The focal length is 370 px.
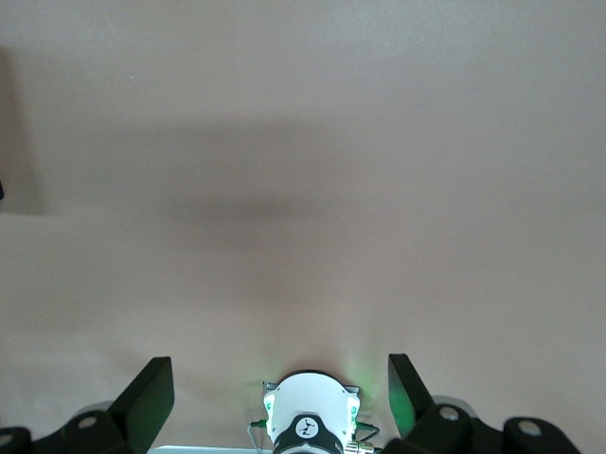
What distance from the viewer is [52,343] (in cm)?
73.2

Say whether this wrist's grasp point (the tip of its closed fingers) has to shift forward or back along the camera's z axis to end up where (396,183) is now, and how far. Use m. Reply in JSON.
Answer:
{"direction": "forward", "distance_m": 0.380}

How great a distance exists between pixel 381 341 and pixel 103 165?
21.87 inches

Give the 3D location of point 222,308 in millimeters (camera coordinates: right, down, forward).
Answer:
(-149, 146, 663)

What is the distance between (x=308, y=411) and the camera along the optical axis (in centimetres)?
64.3

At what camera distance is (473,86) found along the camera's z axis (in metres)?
0.482

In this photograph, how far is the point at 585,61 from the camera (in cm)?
46.1

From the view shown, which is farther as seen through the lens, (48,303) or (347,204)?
(48,303)

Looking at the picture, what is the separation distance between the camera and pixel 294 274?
0.623 m

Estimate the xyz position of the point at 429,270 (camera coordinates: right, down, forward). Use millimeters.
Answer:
(204, 70, 601)

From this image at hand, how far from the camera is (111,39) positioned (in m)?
0.489

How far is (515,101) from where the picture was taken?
48.6cm

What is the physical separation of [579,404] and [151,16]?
3.211 ft

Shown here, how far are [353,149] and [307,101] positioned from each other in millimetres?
94

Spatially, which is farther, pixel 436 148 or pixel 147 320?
pixel 147 320

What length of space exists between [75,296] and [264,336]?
36.0 centimetres

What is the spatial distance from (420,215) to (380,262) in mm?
102

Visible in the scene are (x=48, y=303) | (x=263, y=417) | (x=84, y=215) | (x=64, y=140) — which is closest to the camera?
(x=64, y=140)

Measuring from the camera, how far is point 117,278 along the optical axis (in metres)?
0.651

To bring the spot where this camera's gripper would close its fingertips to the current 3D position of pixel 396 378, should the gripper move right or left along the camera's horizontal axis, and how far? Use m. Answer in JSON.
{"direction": "right", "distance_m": 0.045}

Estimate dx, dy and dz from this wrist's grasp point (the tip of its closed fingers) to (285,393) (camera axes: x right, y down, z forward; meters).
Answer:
(-0.027, 0.255, 0.529)

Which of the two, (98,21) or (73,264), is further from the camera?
(73,264)

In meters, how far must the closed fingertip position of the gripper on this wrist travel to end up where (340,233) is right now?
0.429

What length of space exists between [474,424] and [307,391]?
2.046 ft

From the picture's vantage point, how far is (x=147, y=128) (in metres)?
0.536

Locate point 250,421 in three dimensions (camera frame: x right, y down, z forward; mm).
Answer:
(-119, 418, 789)

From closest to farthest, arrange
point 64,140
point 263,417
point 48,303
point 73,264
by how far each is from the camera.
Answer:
1. point 64,140
2. point 73,264
3. point 48,303
4. point 263,417
